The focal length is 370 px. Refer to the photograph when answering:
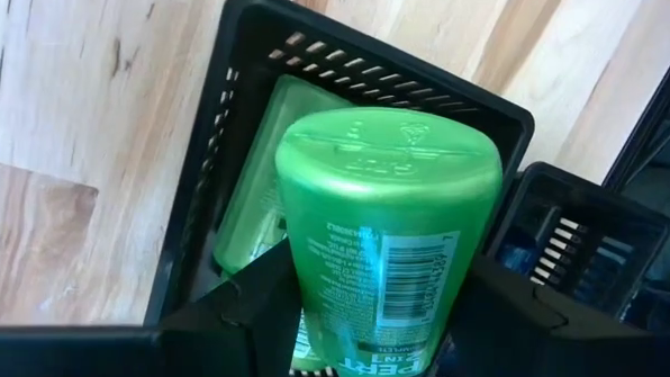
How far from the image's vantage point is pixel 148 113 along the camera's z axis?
13.8 cm

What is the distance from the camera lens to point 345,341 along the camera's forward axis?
8.5 centimetres

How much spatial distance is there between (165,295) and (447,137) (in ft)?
0.303

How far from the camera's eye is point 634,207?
171 mm

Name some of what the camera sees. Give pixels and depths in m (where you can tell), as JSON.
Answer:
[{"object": "black mesh tray", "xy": [254, 55]}, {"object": "green tube", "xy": [390, 229], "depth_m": 0.063}]

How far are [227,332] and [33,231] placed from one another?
12.9 centimetres

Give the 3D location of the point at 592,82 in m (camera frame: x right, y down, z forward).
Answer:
(0.151, -0.062, 0.212)

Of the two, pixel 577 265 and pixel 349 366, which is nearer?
pixel 349 366

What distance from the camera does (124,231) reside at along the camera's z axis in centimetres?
14.8

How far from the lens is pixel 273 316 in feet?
0.233

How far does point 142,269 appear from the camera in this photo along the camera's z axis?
155mm

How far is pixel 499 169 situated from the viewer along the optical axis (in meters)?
0.066

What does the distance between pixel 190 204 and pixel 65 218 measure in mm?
72

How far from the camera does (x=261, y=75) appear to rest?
0.141m

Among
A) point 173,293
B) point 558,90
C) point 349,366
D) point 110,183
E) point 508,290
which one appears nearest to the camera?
point 508,290

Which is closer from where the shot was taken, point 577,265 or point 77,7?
point 77,7

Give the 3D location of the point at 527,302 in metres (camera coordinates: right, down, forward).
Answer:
(0.034, 0.020, 0.064)

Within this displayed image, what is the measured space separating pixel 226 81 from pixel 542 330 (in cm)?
9.1
